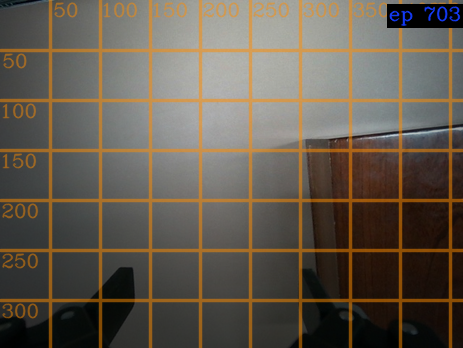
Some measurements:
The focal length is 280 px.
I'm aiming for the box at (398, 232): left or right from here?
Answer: Right
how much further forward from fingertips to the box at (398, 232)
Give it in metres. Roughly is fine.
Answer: 0.21 m
